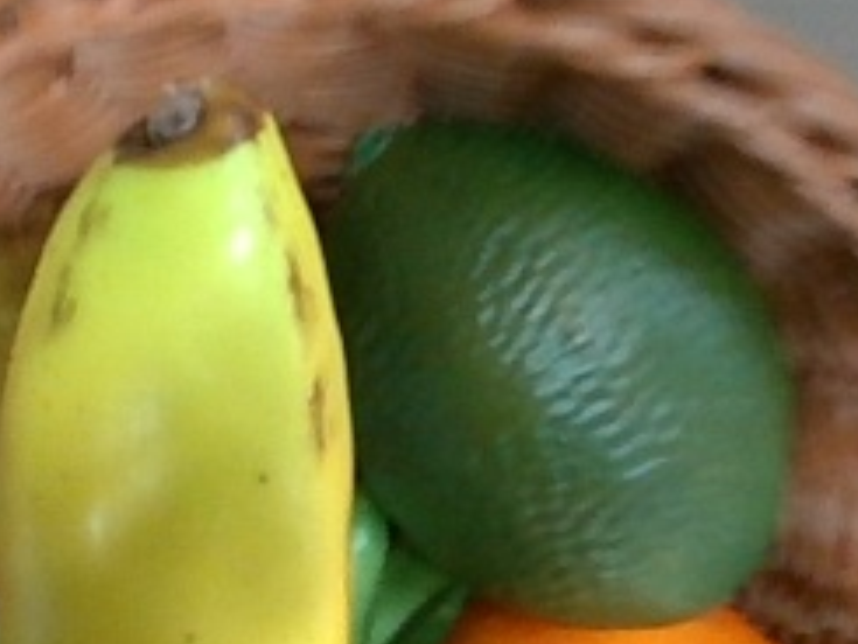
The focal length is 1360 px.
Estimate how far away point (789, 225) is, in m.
0.19
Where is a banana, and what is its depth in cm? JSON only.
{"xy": [176, 421], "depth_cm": 12.4}
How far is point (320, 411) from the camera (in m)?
0.13
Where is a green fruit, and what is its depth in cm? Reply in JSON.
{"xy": [576, 397], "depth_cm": 18.2}
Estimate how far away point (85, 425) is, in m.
0.12
